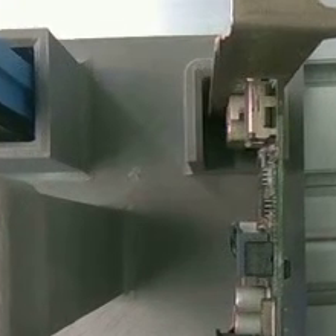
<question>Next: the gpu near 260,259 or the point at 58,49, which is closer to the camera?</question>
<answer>gpu near 260,259</answer>
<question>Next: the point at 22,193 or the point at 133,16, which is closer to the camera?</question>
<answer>point at 22,193</answer>
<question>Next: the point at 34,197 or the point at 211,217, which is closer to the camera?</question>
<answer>point at 34,197</answer>
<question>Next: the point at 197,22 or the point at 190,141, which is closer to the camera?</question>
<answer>point at 190,141</answer>
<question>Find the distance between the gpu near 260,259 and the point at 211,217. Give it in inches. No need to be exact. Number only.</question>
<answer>3</answer>
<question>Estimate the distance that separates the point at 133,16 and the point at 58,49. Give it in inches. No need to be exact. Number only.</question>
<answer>2</answer>
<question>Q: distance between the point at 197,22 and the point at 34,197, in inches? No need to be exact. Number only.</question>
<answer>6</answer>
